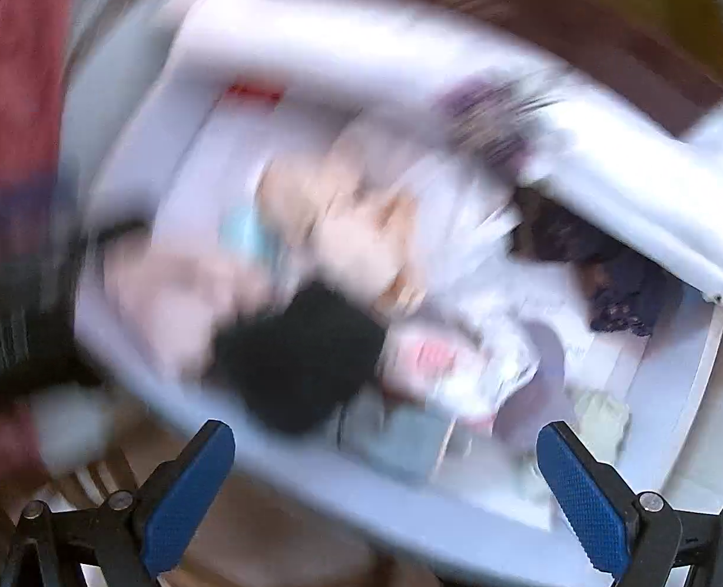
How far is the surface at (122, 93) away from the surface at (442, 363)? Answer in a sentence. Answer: The surface at (122, 93) and the surface at (442, 363) sit about 40 centimeters from each other.
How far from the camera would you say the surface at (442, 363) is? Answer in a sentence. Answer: The surface at (442, 363) has a depth from the camera of 25 centimeters.
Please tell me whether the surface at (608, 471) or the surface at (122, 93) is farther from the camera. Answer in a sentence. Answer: Of the surface at (608, 471) and the surface at (122, 93), the camera is farther from the surface at (122, 93).
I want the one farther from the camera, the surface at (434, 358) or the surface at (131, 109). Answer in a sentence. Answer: Checking the surface at (434, 358) against the surface at (131, 109), the farther from the camera turns out to be the surface at (131, 109).
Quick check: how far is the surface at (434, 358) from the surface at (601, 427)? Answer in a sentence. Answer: The distance of the surface at (434, 358) from the surface at (601, 427) is about 18 centimeters.
